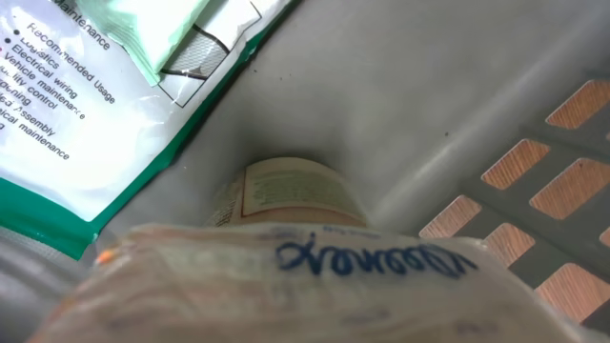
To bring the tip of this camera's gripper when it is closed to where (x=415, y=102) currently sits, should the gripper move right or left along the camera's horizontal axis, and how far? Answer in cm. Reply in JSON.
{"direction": "right", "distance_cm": 4.8}

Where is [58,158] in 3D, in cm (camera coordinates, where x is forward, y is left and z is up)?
(10.1, 8.1, 0.4)

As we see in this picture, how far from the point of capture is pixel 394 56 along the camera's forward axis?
0.125 metres

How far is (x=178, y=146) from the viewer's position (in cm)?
11.0

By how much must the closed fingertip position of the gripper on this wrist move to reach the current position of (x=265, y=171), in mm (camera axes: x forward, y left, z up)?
(20, 14, 34)

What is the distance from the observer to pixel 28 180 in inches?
4.01

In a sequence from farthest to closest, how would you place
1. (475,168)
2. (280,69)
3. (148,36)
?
(475,168) → (280,69) → (148,36)

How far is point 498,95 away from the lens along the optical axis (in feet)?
0.461

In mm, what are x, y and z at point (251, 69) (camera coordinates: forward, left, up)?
(115, 21, 39)

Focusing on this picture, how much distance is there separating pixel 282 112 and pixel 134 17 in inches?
2.28

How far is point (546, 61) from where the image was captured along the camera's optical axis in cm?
13.9

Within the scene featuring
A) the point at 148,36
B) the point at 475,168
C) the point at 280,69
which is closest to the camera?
the point at 148,36

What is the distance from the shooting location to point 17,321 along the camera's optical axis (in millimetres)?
128

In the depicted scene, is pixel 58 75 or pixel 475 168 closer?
pixel 58 75

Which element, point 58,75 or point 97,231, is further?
point 97,231

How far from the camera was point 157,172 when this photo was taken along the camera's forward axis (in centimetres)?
11.3

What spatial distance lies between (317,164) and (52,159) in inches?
3.66

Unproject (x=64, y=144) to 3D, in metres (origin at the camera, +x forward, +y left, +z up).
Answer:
(0.099, 0.078, 0.009)

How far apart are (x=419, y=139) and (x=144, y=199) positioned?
120 millimetres

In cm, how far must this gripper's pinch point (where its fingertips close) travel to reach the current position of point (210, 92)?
6.8

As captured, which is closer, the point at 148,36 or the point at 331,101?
the point at 148,36

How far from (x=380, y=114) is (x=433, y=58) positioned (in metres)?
0.032

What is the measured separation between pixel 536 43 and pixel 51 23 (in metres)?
0.183

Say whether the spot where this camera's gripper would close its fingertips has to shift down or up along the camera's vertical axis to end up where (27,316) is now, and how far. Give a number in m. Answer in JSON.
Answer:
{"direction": "down", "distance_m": 0.027}

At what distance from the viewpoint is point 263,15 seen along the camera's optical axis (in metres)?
0.096

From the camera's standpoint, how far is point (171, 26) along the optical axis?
85 millimetres

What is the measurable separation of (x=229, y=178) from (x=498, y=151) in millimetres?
120
